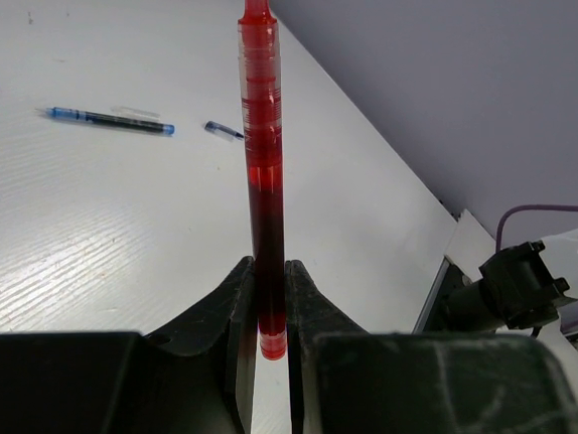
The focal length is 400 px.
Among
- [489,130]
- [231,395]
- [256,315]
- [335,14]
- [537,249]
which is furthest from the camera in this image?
[335,14]

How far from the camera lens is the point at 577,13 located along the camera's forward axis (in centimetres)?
56.4

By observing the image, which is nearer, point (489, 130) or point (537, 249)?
point (537, 249)

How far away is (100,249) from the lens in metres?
0.30

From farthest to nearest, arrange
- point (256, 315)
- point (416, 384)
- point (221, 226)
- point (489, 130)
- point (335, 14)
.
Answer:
point (335, 14) > point (489, 130) > point (221, 226) > point (256, 315) > point (416, 384)

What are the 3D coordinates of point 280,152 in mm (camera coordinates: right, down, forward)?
(-2, -17, 103)

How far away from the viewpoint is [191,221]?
36.3cm

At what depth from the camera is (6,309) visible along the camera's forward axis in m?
0.24

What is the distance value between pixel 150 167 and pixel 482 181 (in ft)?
1.97

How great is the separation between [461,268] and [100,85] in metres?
0.55

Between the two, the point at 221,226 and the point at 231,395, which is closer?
the point at 231,395

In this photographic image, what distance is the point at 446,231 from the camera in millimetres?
666

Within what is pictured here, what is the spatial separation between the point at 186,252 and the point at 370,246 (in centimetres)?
25.5

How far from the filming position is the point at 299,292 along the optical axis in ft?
0.35

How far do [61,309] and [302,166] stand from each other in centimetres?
33.4

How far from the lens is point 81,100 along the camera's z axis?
36.3 centimetres

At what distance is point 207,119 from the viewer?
456 mm

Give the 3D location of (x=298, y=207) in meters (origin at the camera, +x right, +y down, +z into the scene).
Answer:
(0.011, -0.011, 0.467)

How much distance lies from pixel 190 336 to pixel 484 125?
0.73 metres

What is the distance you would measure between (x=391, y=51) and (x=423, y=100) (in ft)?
0.34

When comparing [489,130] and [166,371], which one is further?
[489,130]

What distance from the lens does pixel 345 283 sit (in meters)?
0.44

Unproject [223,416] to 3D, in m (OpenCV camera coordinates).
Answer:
(-0.012, 0.037, 0.073)
